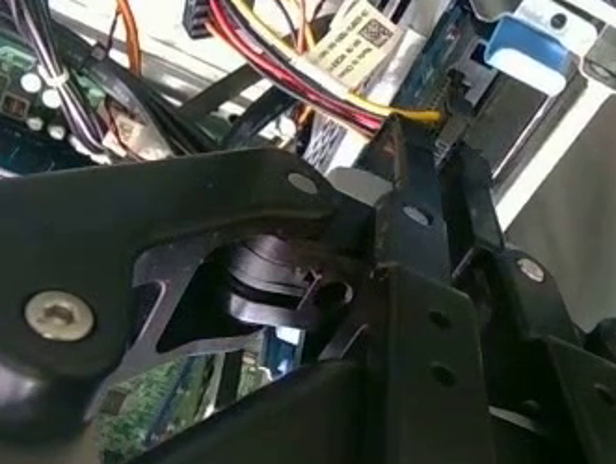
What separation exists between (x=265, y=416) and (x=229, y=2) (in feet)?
0.354

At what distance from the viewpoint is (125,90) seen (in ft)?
0.851

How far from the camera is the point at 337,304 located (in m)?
0.112

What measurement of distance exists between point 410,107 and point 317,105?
2.0cm

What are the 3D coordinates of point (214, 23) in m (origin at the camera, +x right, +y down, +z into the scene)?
(-0.020, -0.046, 0.164)

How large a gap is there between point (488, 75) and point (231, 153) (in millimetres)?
69

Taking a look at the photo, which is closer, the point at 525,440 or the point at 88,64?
the point at 525,440

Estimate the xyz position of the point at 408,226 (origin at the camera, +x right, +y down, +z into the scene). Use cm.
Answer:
(1.6, -0.1, 11.6)

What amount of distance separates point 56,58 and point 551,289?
7.23 inches

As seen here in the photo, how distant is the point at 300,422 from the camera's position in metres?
0.076

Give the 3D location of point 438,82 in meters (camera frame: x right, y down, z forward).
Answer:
(0.028, -0.032, 0.157)

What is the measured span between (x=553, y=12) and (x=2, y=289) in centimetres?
11.1

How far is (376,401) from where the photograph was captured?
77mm

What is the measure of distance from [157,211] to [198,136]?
18.0cm

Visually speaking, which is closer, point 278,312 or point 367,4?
point 278,312

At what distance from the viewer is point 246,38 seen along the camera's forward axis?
16.1cm

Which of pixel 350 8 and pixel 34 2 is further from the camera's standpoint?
pixel 34 2

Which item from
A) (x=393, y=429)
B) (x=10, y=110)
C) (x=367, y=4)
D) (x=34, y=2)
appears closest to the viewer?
(x=393, y=429)

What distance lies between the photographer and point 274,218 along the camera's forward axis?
0.105 m

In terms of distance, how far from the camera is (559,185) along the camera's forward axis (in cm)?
27.8

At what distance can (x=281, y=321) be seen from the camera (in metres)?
0.110

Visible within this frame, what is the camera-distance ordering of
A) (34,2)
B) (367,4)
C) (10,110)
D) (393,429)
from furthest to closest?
(10,110)
(34,2)
(367,4)
(393,429)

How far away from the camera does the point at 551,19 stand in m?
0.139
